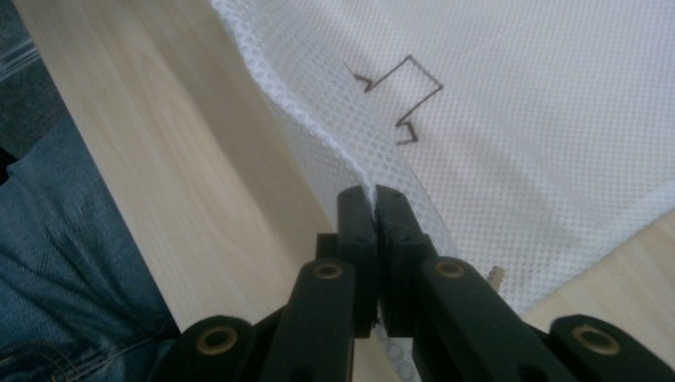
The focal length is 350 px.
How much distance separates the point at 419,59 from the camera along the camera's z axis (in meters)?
0.23

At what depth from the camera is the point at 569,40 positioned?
0.732 ft

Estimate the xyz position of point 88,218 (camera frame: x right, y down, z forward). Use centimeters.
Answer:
(-19.7, 2.1, 27.2)

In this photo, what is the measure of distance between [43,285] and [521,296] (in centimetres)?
33.0

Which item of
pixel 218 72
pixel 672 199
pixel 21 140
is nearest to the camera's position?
pixel 672 199

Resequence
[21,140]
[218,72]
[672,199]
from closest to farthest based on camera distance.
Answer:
[672,199], [218,72], [21,140]

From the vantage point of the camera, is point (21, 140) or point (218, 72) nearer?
point (218, 72)

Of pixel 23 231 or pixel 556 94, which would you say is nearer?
pixel 556 94

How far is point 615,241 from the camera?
0.630ft

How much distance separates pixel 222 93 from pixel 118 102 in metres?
0.08

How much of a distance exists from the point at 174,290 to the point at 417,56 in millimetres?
217

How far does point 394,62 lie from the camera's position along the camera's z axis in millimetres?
233

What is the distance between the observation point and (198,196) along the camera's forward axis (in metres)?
0.23

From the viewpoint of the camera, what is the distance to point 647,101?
209mm

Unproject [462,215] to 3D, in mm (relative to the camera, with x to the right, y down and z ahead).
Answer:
(74, 14, 202)

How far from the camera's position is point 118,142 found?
239 millimetres

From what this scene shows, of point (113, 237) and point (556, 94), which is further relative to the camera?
point (113, 237)

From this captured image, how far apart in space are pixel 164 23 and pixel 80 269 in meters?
0.20

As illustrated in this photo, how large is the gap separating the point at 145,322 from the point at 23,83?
123.7 cm

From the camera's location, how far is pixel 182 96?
0.24 meters

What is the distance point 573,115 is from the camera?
0.686 ft

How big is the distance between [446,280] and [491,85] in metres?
0.19

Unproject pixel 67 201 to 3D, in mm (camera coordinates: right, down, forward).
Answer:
(-212, 7, 271)
